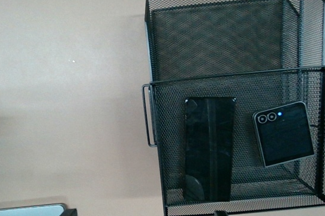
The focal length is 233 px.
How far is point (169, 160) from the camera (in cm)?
34.8
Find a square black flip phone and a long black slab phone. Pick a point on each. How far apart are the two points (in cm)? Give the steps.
Square black flip phone: at (283, 134), depth ≈ 32.6 cm
Long black slab phone: at (209, 150), depth ≈ 33.2 cm
Difference across the image ≈ 10.6 cm
Depth difference = 33.2 − 32.6 = 0.6 cm
Total distance = √(difference across the image² + depth difference²) = √(10.6² + 0.6²) = 10.6 cm
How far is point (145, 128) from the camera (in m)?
0.47
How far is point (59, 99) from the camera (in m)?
0.47
